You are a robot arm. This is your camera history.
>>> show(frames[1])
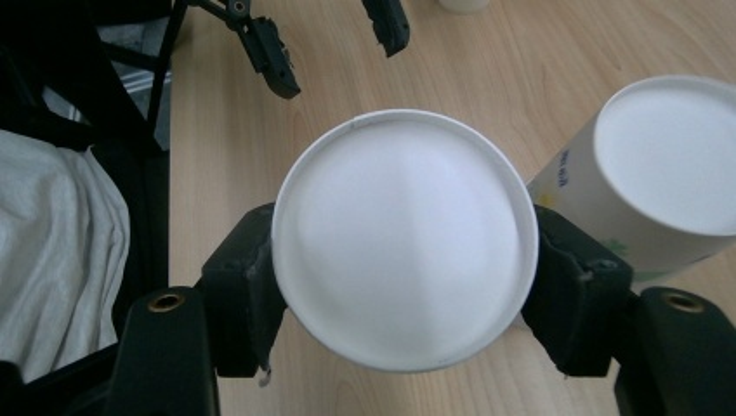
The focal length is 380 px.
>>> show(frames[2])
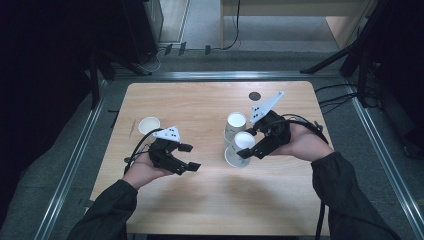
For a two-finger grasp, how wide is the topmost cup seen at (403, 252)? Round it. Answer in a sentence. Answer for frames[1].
The span of the topmost cup seen at (403, 252) from edge to edge is 0.05 metres.
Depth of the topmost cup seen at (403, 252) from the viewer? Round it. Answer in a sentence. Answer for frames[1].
The topmost cup seen at (403, 252) sits 0.08 metres from the camera.
